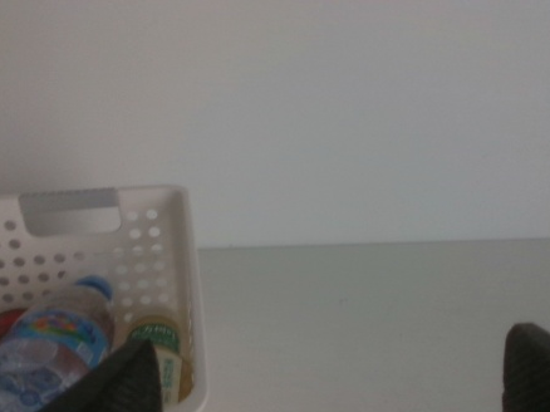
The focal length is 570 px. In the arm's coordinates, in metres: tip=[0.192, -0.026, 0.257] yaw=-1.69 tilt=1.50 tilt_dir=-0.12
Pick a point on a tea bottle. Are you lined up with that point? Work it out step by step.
Tea bottle: at (166, 343)
Spot straight below the gripper: below the picture
Gap right in the picture ≈ -0.114 m
Gap up in the picture ≈ 0.274 m
Picture right, in the arm's axes = (cos(yaw), sin(yaw)) = (cos(-1.69), sin(-1.69)) = (-0.119, -0.993)
Picture up, in the arm's axes = (-sin(yaw), cos(yaw)) = (0.993, -0.119)
Move = gap right × picture right + gap up × picture up = -0.114 × (-0.119, -0.993) + 0.274 × (0.993, -0.119) = (0.286, 0.081) m
Target = tip + move = (0.192, -0.026) + (0.286, 0.081) = (0.478, 0.055) m
Distance to move = √(0.286² + 0.081²) = 0.297 m
Lined up (within 0.02 m)? 0.297 ≥ 0.02, so no
